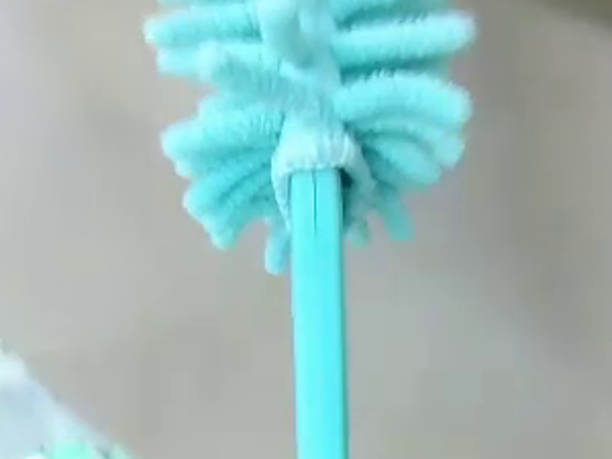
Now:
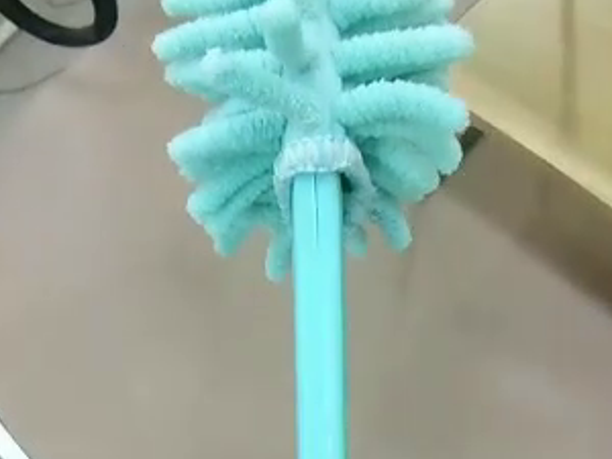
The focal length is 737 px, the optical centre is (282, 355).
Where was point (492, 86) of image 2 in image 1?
out of view
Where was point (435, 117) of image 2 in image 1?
moved
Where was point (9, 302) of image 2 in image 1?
out of view
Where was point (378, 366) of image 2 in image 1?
hidden
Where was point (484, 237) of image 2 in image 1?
out of view
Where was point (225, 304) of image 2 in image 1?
[147, 141]
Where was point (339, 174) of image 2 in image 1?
moved
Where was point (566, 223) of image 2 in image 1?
out of view
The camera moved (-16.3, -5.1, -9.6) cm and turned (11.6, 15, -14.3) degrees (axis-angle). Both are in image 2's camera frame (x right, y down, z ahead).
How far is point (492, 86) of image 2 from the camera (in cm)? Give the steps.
In image 1: out of view, so can't triangulate
Depth ≈ 44.2 cm
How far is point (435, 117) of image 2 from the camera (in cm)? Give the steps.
In image 1: it moved, so can't triangulate
Depth ≈ 13.5 cm
